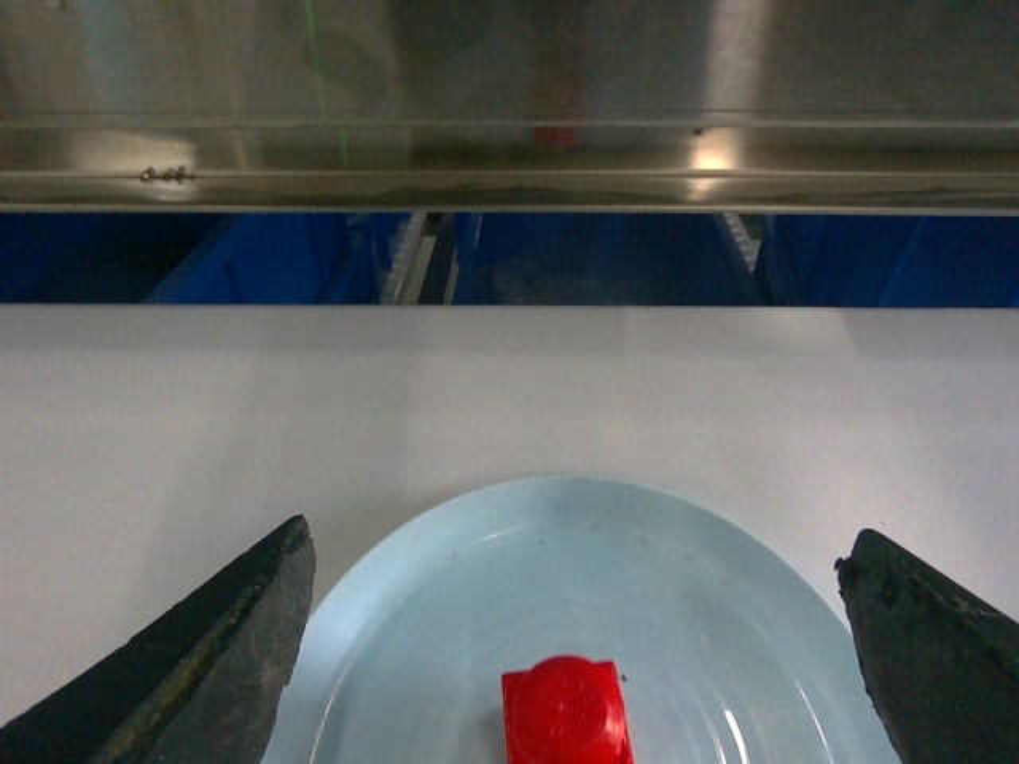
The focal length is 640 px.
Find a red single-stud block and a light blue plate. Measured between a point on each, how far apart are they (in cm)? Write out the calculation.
Red single-stud block: pixel (569, 721), depth ≈ 14.3 cm
Light blue plate: pixel (526, 575), depth ≈ 22.3 cm
Offset in the image plane ≈ 1.4 cm
Depth offset = 22.3 − 14.3 = 8.0 cm
Distance = √(offset in the image plane² + depth offset²) = √(1.4² + 8.0²) = 8.1 cm
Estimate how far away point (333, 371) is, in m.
0.30
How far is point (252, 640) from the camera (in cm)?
8.0
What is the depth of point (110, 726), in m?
0.06
